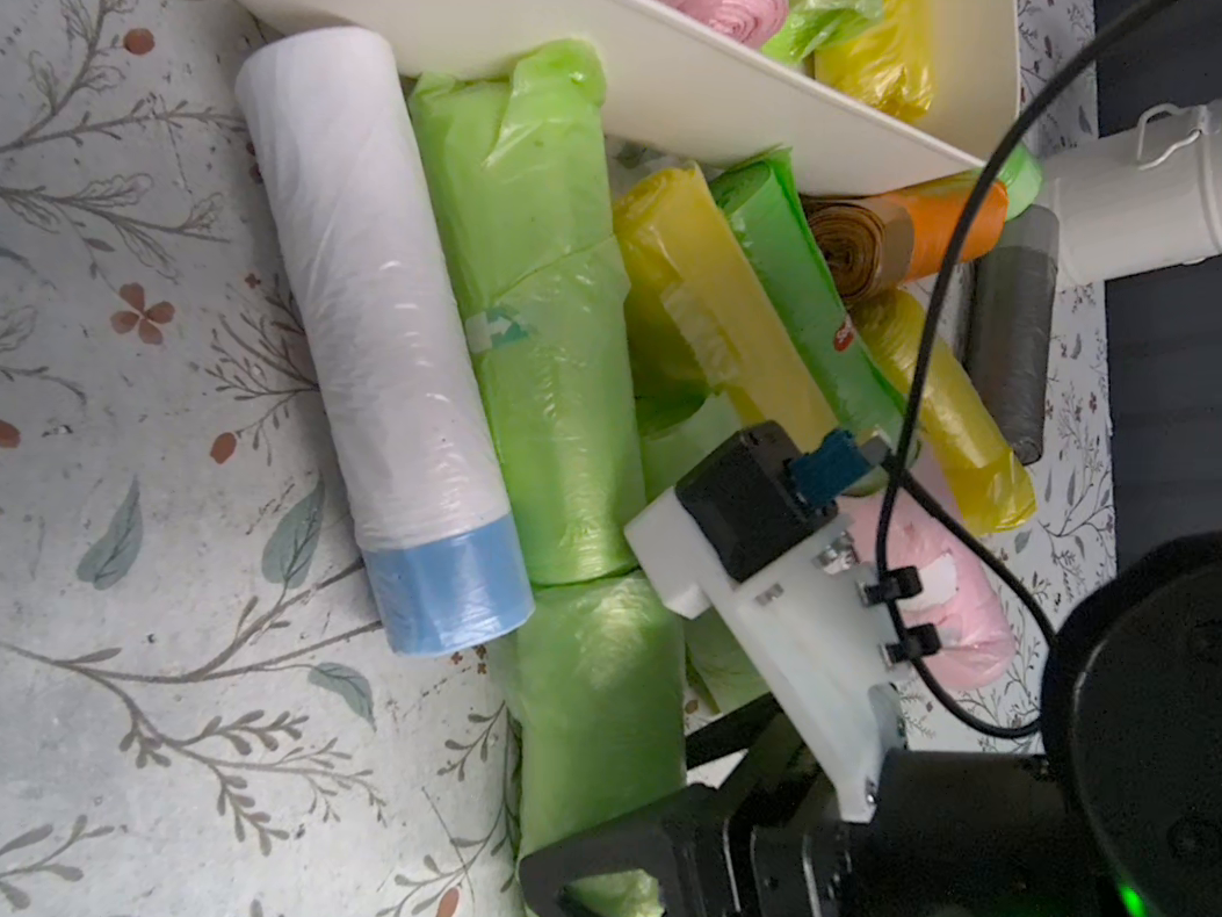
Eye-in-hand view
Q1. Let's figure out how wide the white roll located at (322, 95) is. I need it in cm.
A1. It's about 3.8cm across.

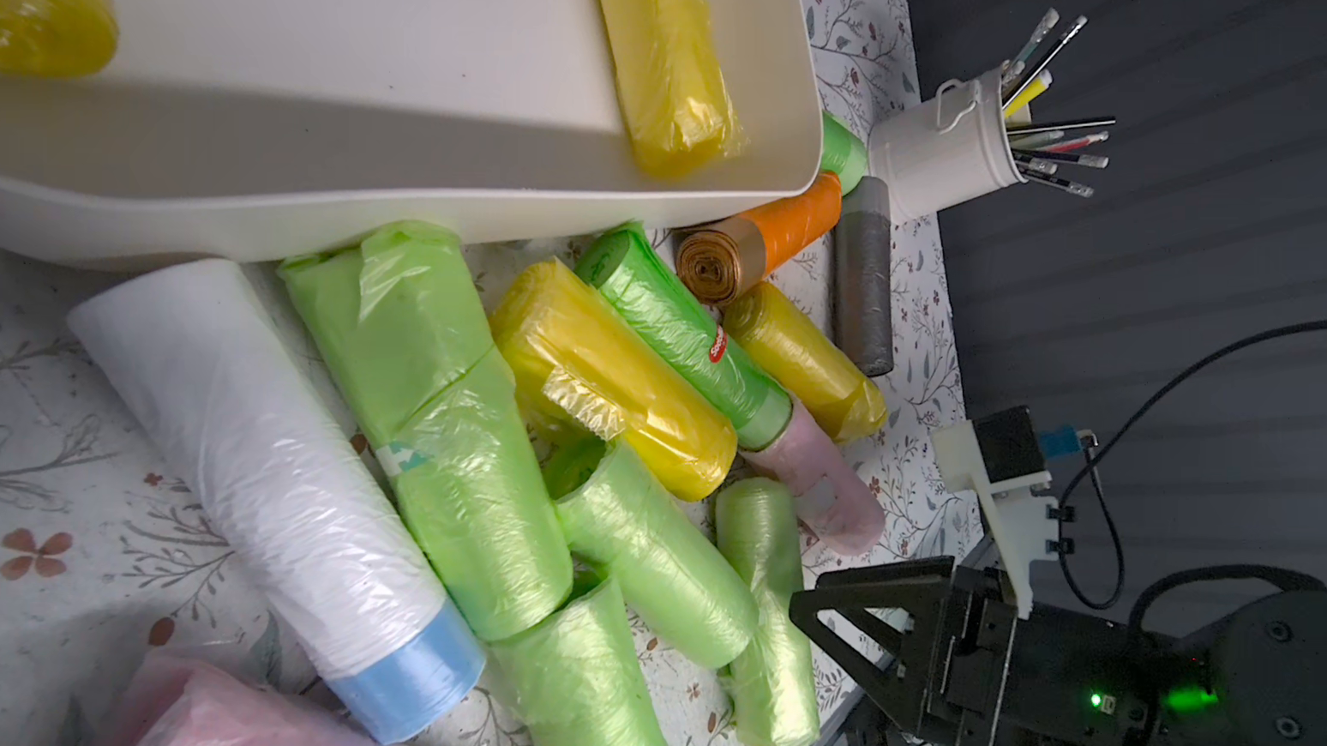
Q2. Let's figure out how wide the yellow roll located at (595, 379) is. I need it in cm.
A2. It's about 5.5cm across.

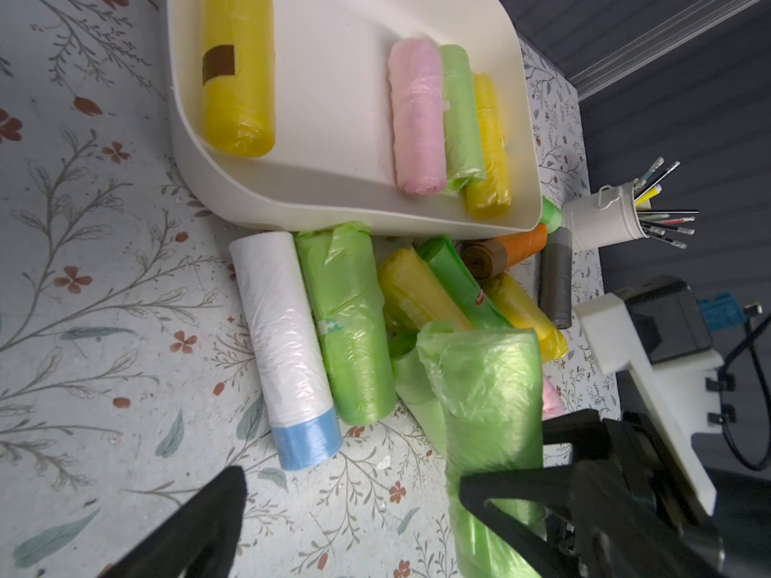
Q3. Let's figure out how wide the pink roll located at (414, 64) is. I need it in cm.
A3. It's about 4.8cm across.

